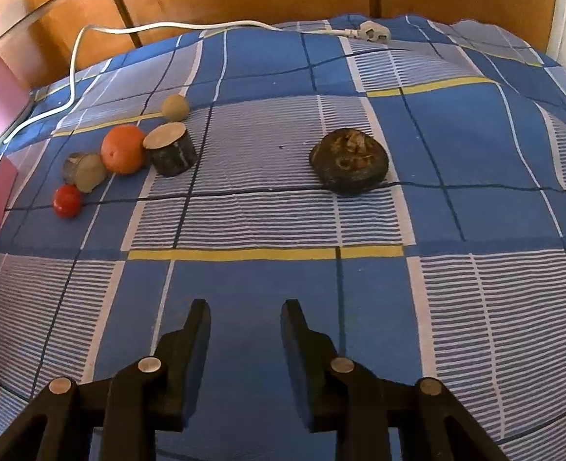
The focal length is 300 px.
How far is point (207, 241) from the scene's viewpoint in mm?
171

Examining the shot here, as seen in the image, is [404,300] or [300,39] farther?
[300,39]

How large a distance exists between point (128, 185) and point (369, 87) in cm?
22.3

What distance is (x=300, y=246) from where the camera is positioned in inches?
6.45

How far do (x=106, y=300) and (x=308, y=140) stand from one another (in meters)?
0.175

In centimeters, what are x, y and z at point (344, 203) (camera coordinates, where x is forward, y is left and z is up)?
(17.8, -3.7, 1.6)

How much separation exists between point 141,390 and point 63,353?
120 millimetres

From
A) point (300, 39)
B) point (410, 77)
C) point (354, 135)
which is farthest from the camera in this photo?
point (300, 39)

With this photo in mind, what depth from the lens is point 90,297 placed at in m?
0.154

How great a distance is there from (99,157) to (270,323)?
0.185 metres

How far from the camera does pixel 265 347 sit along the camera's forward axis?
13.3cm

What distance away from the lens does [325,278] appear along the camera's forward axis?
5.97 inches

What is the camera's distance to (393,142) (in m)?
0.203

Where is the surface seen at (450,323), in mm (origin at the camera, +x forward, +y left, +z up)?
(129, -85, -46)

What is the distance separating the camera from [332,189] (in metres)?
0.178

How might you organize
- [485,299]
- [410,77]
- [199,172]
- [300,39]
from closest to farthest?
[485,299] < [199,172] < [410,77] < [300,39]

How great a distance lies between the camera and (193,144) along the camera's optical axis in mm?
225

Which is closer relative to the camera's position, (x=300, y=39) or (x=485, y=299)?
(x=485, y=299)

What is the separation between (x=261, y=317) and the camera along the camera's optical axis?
0.142 meters

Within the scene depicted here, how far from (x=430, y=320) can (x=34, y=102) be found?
61.0cm

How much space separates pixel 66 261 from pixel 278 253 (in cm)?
15.0

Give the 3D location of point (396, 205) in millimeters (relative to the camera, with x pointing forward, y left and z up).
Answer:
(173, -69, 15)

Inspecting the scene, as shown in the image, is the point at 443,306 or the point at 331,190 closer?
the point at 443,306
